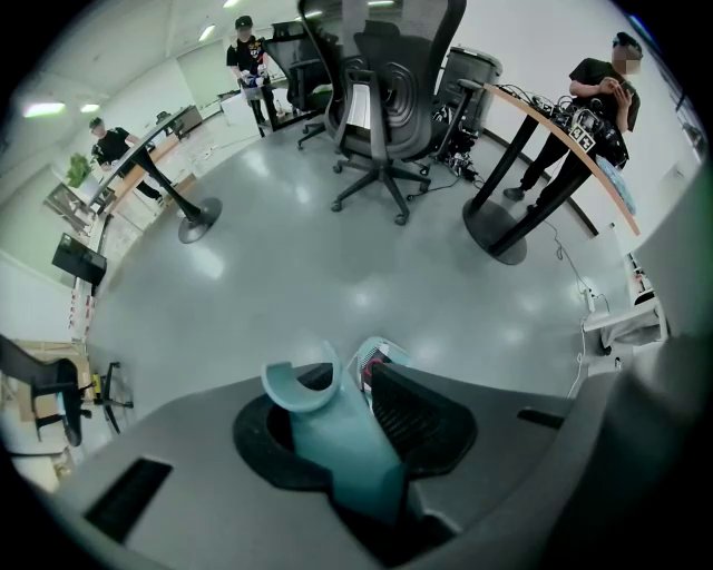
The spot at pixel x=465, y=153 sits 42.2 in from the camera.
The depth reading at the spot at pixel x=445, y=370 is 26.3 in.
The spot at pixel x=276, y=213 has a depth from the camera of 37.9 in.
